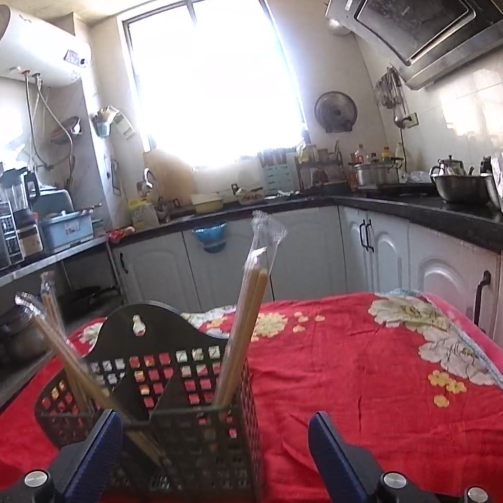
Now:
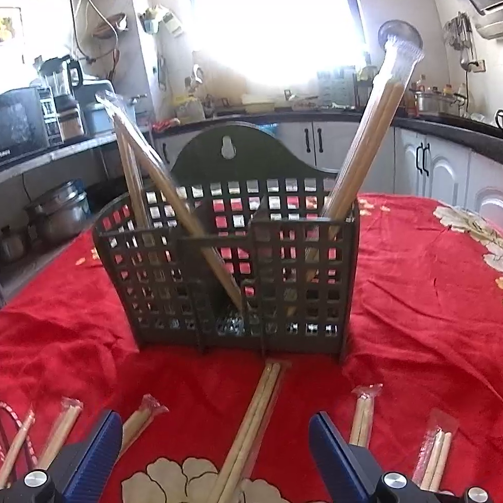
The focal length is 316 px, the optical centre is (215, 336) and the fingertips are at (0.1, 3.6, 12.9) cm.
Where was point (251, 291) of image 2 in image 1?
[169, 459]
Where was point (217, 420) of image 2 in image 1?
out of view
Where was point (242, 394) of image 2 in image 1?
out of view
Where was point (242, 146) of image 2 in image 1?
[150, 323]
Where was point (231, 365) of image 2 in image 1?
out of view
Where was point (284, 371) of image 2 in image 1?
out of view
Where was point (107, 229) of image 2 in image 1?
[47, 408]
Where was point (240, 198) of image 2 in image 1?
[156, 369]
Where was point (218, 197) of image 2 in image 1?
[138, 369]
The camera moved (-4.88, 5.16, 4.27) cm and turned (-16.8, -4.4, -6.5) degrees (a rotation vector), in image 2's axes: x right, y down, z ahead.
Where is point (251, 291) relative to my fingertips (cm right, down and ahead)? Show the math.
Same point in image 1: (169, 459)
Lens distortion: too large to triangulate
Depth ≈ 21.2 cm
Right of the camera = (x - centre x) * depth / focal length = (251 - 215) * 21.2 / 316 = 2.4 cm
Down from the camera = (y - centre y) * depth / focal length = (291 - 336) * 21.2 / 316 = -3.0 cm
Offset = (right, down, depth) - fingertips = (2.4, -3.0, 21.2) - (0.1, 3.6, 12.9) = (2.3, -6.6, 8.3) cm
Would closing now pinch that exact spot? no
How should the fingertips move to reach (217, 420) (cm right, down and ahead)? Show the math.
Same point in image 1: out of view, so can't triangulate
Depth ≈ 19.4 cm
Right of the camera = (x - centre x) * depth / focal length = (217 - 215) * 19.4 / 316 = 0.1 cm
Down from the camera = (y - centre y) * depth / focal length = (420 - 336) * 19.4 / 316 = 5.2 cm
Offset = (right, down, depth) - fingertips = (0.1, 5.2, 19.4) - (0.1, 3.6, 12.9) = (0.0, 1.6, 6.5) cm
Would closing now pinch that exact spot? no
